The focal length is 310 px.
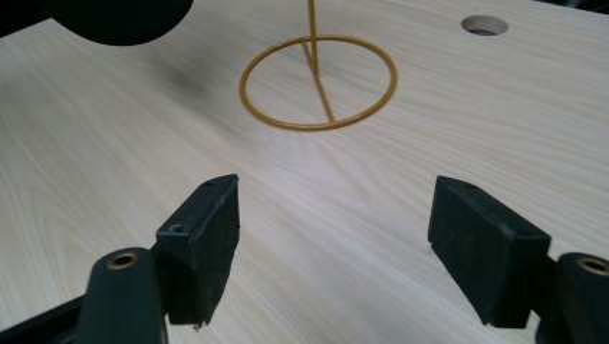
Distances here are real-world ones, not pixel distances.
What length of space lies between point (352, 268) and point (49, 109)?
36.8cm

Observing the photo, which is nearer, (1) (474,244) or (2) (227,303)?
(1) (474,244)

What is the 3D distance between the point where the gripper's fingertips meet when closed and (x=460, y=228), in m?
0.044

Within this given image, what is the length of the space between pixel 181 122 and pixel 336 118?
150mm

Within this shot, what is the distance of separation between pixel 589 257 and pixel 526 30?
14.61 inches

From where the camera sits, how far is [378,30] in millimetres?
369

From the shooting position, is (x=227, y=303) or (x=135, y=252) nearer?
(x=135, y=252)

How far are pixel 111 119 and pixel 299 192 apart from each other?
22.1cm

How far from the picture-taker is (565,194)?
0.213 m

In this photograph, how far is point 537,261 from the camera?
6.7 cm

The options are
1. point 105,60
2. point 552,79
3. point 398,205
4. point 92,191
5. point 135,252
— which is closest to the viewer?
point 135,252

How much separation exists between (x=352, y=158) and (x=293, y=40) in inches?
7.59

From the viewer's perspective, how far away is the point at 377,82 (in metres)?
0.308

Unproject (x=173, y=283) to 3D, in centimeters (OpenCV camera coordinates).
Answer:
(-2.9, 2.5, 6.9)

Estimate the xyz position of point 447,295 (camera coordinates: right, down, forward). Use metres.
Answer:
(0.083, 0.072, 0.179)

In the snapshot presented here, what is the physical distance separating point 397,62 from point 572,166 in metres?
0.179

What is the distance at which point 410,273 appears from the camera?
0.623 ft

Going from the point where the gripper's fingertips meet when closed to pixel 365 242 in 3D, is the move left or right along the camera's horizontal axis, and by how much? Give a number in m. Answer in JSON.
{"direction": "right", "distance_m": 0.032}

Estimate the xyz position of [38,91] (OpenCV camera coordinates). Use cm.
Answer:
(-31.7, -9.6, 36.9)

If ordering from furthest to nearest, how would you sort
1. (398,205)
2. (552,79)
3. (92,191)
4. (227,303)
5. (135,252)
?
1. (552,79)
2. (92,191)
3. (398,205)
4. (227,303)
5. (135,252)

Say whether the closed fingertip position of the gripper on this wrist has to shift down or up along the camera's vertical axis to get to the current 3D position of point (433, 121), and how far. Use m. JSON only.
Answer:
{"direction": "up", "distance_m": 0.050}

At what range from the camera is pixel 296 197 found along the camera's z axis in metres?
0.234

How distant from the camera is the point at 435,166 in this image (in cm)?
23.8

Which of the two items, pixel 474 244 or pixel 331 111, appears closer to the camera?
pixel 474 244

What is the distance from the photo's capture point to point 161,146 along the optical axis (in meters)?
0.284

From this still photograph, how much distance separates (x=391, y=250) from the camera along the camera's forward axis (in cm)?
20.0

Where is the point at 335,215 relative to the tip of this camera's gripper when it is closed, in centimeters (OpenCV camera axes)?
(1.3, 2.5, 10.8)
